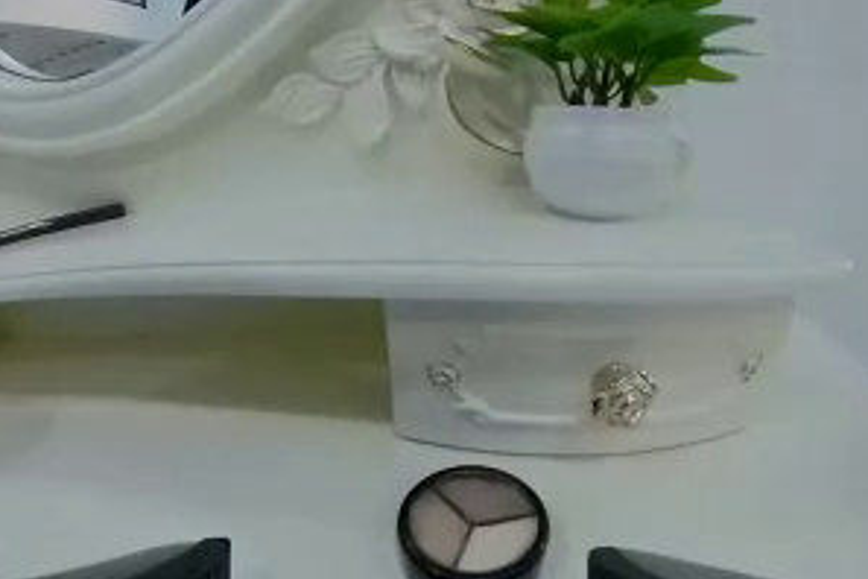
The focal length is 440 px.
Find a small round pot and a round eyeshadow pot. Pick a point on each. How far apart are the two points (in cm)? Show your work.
Small round pot: pixel (597, 162), depth ≈ 15.2 cm
Round eyeshadow pot: pixel (471, 527), depth ≈ 13.4 cm
Difference in the image plane ≈ 13.6 cm
Depth difference = 15.2 - 13.4 = 1.8 cm
Straight-line distance = √(difference in the image plane² + depth difference²) = √(13.6² + 1.8²) = 13.7 cm
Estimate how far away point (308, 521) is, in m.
0.159
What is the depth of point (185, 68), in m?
0.210
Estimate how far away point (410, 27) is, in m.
0.205
